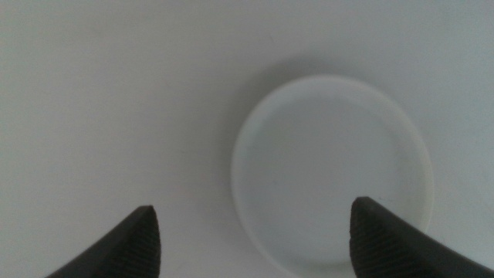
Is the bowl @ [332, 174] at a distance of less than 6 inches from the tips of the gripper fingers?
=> no
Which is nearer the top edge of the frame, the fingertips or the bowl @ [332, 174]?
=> the bowl @ [332, 174]
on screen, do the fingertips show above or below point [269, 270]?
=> above
